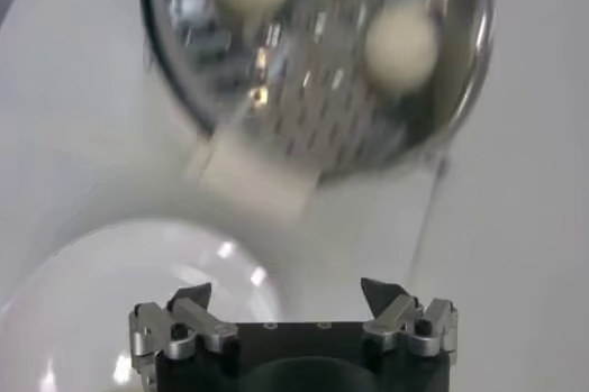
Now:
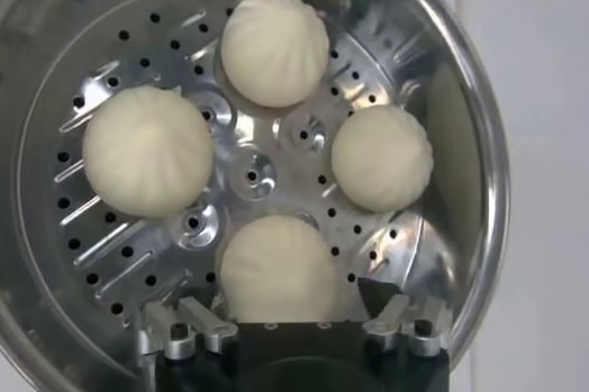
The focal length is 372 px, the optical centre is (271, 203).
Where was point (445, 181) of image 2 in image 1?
[441, 75]
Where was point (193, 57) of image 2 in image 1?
out of view
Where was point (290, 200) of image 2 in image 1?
[330, 50]
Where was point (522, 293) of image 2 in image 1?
[461, 240]
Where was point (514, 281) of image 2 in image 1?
[459, 228]
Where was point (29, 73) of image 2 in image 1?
out of view
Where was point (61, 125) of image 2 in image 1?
out of view
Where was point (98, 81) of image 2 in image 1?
out of view
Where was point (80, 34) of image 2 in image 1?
out of view
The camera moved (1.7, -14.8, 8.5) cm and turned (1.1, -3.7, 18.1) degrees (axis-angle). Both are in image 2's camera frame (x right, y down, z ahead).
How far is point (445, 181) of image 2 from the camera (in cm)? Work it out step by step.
Same point in image 1: (441, 75)
Lens distortion: small
Corrected for the turn = (441, 75) rotated by (-1.1, 3.7, -18.1) degrees = (420, 28)
Shift in y = 28 - 181 = -153 px
Pixels from centre = 28 - 203 = -175 px
Depth = (focal length * move down - pixels from centre * move ahead) / shift = (372 * (-14.8) - (-175) * 8.5) / (-153) = (-5505.6 - (-1487.5)) / (-153) = -4018.1 / (-153) = 26.3 cm
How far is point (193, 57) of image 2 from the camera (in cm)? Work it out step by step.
Same point in image 1: out of view, so can't triangulate
Estimated depth ~ 25.6 cm
